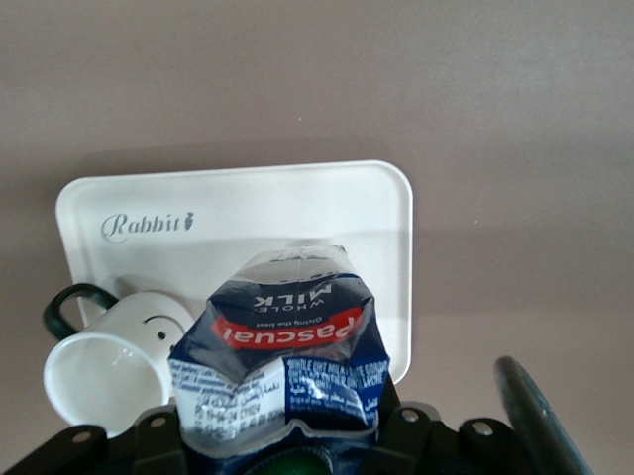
the depth at the milk at (x=281, y=347)? Roughly is fine. Reply in plain English. Answer 'n/a' if you can't see it. Answer: From the lens, the milk at (x=281, y=347) is about 11 centimeters away.
how far apart the surface at (x=183, y=404) and the surface at (x=353, y=181)
Roughly is fine. Reply in plain English. Answer: The surface at (x=183, y=404) and the surface at (x=353, y=181) sit about 25 centimeters from each other.
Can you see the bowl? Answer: no
Of the two, the surface at (x=542, y=428) and the cup, which is closest to the camera? Reply in plain English. Answer 'n/a' if you can't see it. Answer: Of the two, the surface at (x=542, y=428) and the cup, the one nearest the camera is the surface at (x=542, y=428).
